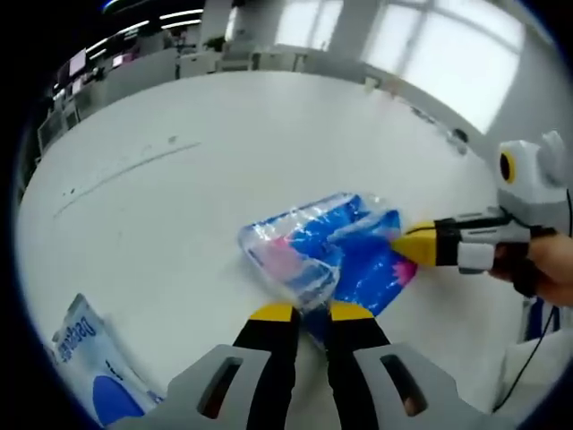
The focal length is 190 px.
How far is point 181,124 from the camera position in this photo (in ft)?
0.780

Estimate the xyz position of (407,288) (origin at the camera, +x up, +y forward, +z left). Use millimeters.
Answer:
(-62, 150, -95)

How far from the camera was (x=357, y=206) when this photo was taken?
0.177m

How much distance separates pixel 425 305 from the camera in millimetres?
141

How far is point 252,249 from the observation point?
4.84 inches

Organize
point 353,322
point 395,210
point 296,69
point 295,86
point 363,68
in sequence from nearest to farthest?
point 353,322, point 395,210, point 295,86, point 363,68, point 296,69

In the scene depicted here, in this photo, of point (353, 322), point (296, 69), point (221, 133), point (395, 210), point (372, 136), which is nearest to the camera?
point (353, 322)

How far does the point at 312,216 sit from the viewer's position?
158mm

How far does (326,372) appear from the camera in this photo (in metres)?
0.098

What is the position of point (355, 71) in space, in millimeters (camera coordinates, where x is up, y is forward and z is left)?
(1861, 1767, -630)

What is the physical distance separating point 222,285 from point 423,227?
0.572ft

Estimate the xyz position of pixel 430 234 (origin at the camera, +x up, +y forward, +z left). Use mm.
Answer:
(-11, 136, -105)

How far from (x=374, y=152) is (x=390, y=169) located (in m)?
0.046

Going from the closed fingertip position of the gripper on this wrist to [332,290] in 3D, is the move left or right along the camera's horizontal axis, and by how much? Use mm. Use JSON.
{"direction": "right", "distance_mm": 20}

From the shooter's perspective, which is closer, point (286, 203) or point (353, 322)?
point (353, 322)

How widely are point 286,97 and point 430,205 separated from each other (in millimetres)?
395

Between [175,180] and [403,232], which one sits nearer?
[175,180]

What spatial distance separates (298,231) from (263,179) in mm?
82

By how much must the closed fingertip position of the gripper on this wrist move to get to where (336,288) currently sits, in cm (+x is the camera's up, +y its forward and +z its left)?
(0.3, 0.1, -2.4)

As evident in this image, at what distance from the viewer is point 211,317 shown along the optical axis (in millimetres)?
104

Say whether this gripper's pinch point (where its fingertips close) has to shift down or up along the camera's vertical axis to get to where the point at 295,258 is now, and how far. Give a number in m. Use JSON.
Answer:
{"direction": "up", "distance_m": 0.026}

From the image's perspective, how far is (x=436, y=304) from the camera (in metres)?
0.144

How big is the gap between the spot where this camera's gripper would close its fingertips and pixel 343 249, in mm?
46

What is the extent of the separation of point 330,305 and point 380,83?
239.6 centimetres

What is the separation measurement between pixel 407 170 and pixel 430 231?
0.629ft

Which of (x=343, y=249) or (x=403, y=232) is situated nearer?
(x=343, y=249)

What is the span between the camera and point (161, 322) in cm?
8.9
